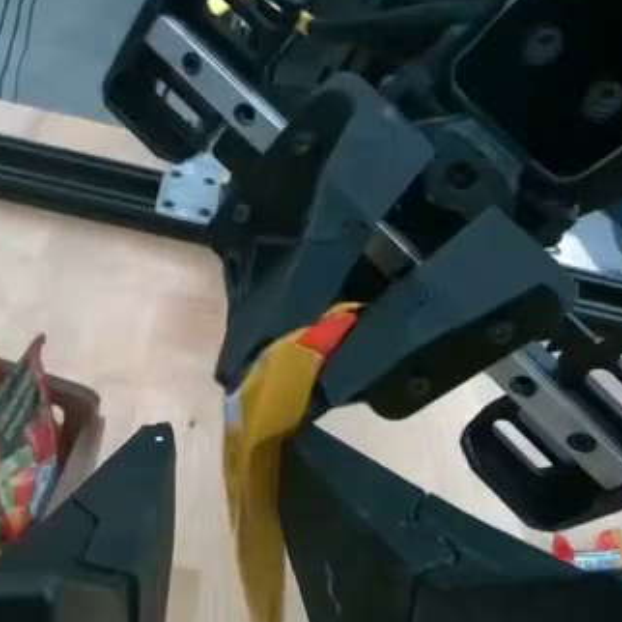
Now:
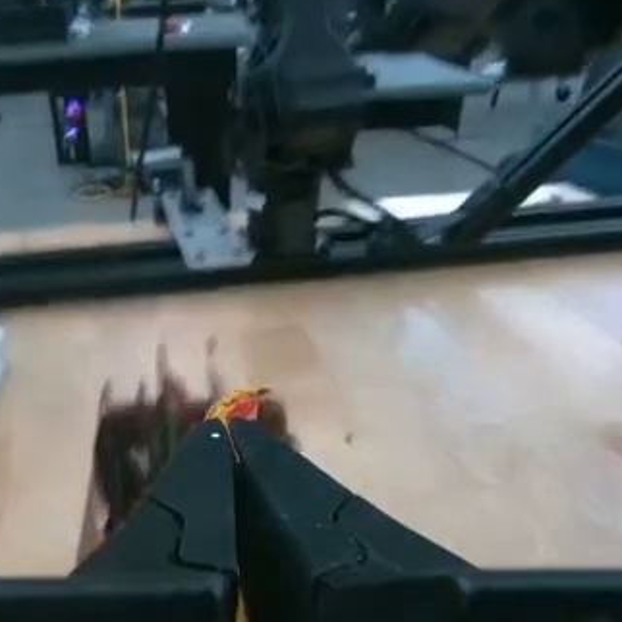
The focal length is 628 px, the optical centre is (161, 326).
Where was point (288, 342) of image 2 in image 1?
[203, 314]
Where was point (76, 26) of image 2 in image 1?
out of view
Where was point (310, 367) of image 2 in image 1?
[206, 347]
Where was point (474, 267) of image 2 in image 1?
hidden
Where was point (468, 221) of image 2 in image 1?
hidden
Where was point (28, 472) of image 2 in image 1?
out of view
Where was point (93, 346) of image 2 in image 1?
[38, 258]
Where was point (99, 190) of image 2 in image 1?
hidden
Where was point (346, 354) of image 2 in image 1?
hidden
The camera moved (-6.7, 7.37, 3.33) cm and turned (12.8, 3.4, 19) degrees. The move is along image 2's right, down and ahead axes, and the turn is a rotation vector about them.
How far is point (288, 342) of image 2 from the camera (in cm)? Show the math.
Match in image 1: (203, 314)
Lens distortion: small
With the camera's turn undone = (203, 314) rotated by (-12.8, -3.4, -19) degrees = (184, 446)
Shift in x = 184 − 288 = -104 px
Pixels from centre = 184 − 161 = 23 px
Depth = (focal length × move right − pixels from centre × move ahead) ÷ shift = (628 × (-6.7) − 23 × 3.33) ÷ (-104) = (-4207.6 − 76.59) ÷ (-104) = -4284.19 ÷ (-104) = 41.2 cm
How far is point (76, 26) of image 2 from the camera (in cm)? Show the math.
Match in image 1: out of view, so can't triangulate
Estimated depth ≈ 97.4 cm
